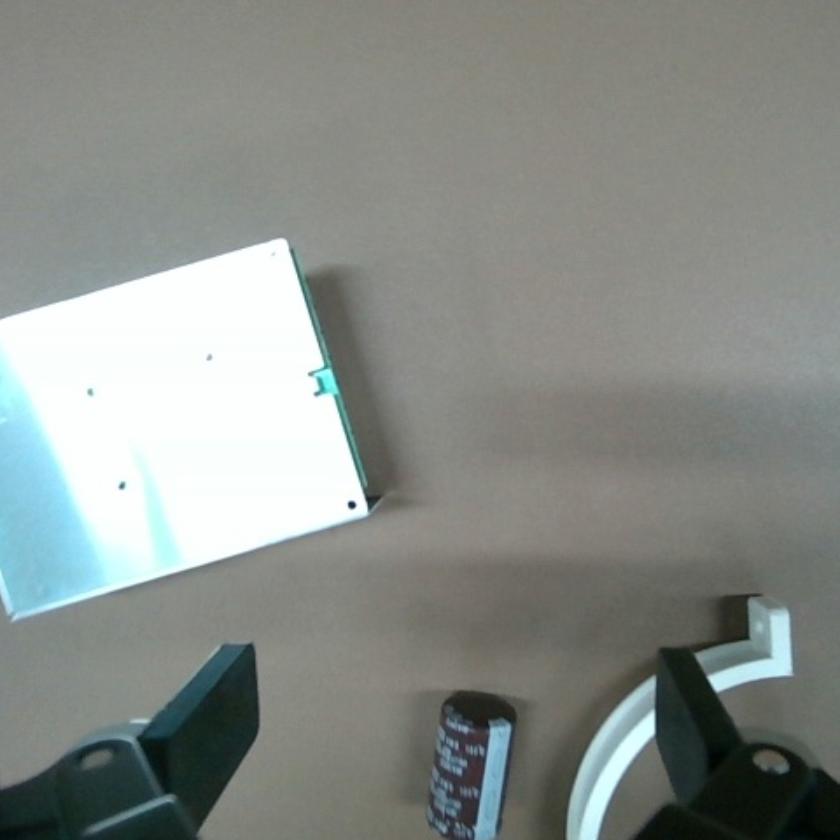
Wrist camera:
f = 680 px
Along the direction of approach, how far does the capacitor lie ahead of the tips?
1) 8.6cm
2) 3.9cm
1
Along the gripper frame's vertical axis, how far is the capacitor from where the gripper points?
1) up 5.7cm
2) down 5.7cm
2
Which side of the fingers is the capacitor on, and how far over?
Right 0.2cm.
